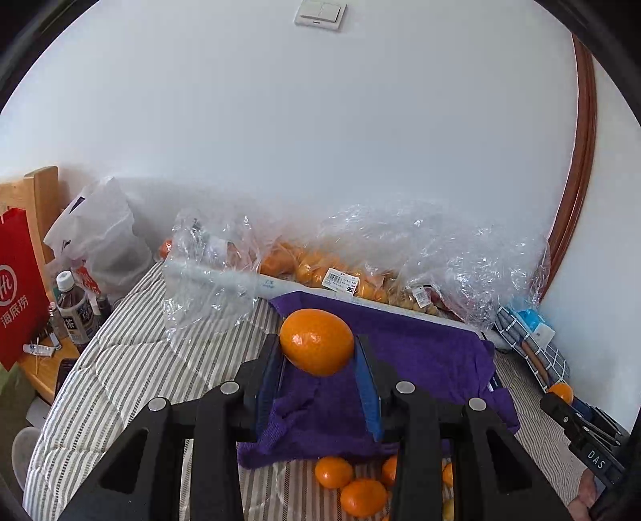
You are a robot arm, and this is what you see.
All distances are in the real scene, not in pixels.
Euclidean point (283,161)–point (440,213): 331 millimeters.
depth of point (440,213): 454 millimeters.
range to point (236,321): 283 millimeters.
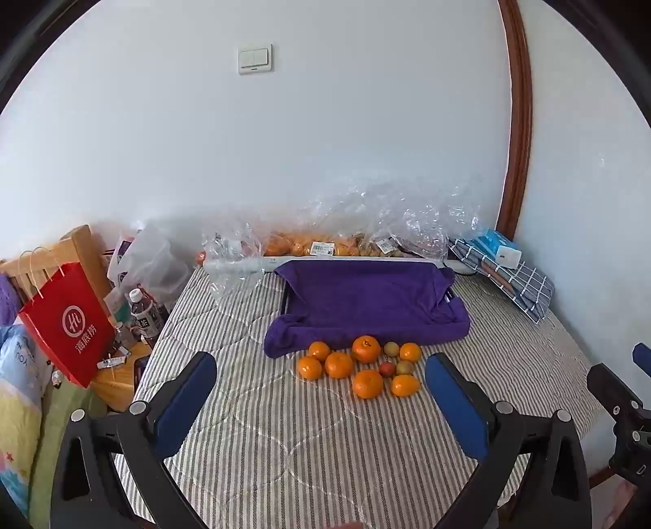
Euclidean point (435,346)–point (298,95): 634 millimeters.
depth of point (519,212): 630 millimeters.
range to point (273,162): 584 millimeters.
